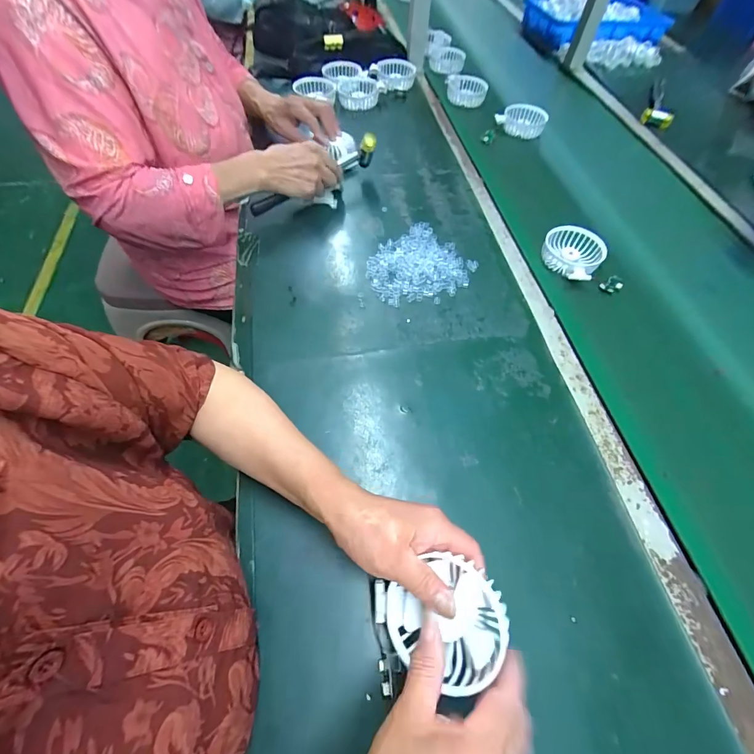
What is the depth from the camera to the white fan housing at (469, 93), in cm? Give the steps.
Edges: (446, 91), (487, 91)
Physical size across the view ~ 9.6 cm
Size in the image = 487 - 446 = 41 px
Focal length ~ 360 px
Distance from the camera = focal length * physical size / size in the image = 360 * 9.6 / 41 = 84.3 cm
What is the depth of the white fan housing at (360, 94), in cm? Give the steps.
Edges: (337, 94), (379, 94)
Physical size across the view ~ 9.4 cm
Size in the image = 379 - 337 = 42 px
Distance from the camera = focal length * physical size / size in the image = 360 * 9.4 / 42 = 80.6 cm
